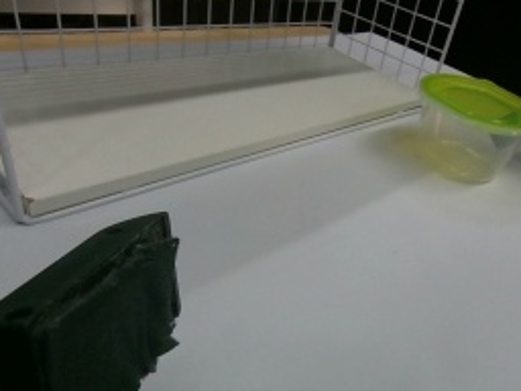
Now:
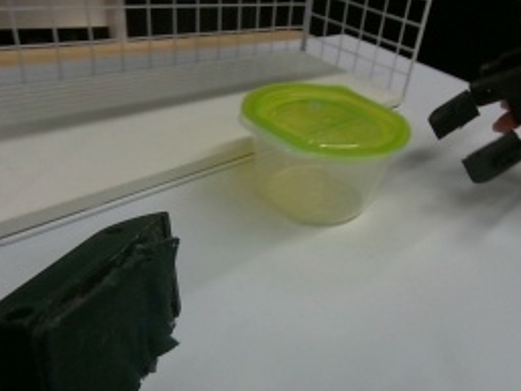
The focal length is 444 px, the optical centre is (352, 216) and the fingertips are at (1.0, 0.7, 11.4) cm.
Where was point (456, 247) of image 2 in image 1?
[484, 242]
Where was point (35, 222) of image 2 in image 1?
[74, 201]
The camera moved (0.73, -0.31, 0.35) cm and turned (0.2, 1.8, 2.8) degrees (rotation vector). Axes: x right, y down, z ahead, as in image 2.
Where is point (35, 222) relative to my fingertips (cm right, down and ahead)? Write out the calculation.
Match in image 1: (74, 201)
Lens distortion: small
Corrected for the turn = (74, 201) rotated by (-0.2, -1.8, -2.8) degrees = (54, 216)
Parallax in x = 54 - 35 = 19 px
Pixels from centre = 54 - 352 = -298 px
Depth = (focal length · move right - pixels from centre · move ahead) / parallax = (444 · 0.73 - (-298) · 0.35) / 19 = (324.12 - (-104.3)) / 19 = 428.42 / 19 = 22.5 cm
Right of the camera ≈ -16.3 cm
Down from the camera ≈ 0.3 cm
From the fingertips = (right, down, depth) - fingertips = (-16.3, 0.3, 22.5) - (1.0, 0.7, 11.4) = (-17.3, -0.4, 11.1) cm
Would the fingertips close on that exact spot? no
